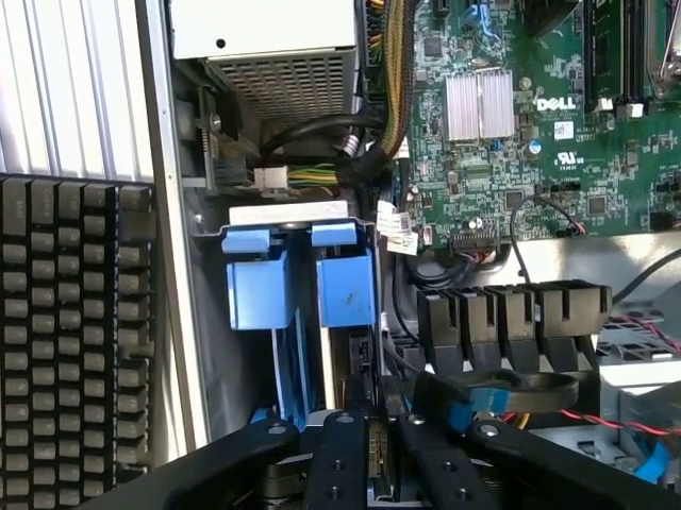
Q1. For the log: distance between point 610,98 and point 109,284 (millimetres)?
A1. 354 mm

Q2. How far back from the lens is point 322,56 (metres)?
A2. 0.147 m

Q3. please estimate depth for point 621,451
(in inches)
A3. 8.8 in

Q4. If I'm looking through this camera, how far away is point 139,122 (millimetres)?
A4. 311 mm

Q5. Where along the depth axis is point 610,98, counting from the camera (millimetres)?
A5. 264 mm

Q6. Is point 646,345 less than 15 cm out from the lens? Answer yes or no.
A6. No

